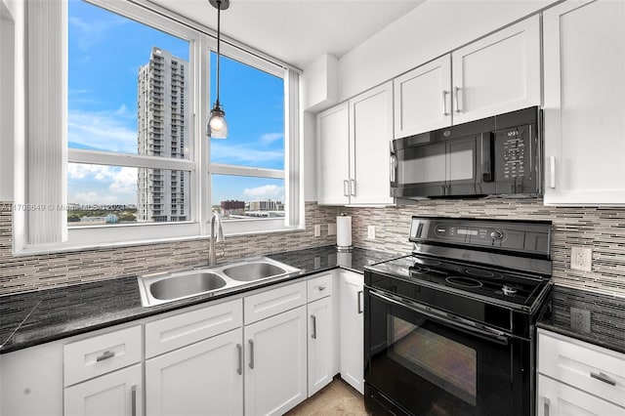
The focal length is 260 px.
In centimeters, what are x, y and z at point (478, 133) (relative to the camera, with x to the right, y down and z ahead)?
(88, -40, 136)

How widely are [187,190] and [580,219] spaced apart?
2380mm

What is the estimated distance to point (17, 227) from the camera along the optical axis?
4.16 ft

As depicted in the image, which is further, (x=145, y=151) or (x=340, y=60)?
(x=340, y=60)

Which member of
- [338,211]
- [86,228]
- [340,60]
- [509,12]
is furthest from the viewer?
[338,211]

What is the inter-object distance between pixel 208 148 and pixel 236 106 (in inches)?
18.6

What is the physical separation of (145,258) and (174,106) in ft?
3.52

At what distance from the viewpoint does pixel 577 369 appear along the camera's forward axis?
3.08 ft

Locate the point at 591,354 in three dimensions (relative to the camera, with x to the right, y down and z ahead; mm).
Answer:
(982, 518, 907)

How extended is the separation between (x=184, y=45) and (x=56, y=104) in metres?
0.95

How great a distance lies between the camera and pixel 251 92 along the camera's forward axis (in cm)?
227

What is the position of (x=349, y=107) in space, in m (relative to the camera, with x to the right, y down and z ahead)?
(0.30, -0.83, 2.13)

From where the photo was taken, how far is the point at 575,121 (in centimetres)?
111

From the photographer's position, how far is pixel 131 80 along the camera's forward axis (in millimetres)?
1714

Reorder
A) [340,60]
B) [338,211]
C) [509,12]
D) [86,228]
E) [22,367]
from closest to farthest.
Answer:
[22,367] → [509,12] → [86,228] → [340,60] → [338,211]

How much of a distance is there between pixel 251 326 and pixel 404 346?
850mm

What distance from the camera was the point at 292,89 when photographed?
2.43 meters

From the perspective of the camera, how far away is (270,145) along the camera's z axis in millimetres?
2371

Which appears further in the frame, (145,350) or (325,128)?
(325,128)

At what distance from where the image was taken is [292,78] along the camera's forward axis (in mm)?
2438

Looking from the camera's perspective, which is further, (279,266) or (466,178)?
(279,266)

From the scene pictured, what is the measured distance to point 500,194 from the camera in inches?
50.9

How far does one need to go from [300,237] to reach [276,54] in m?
1.62
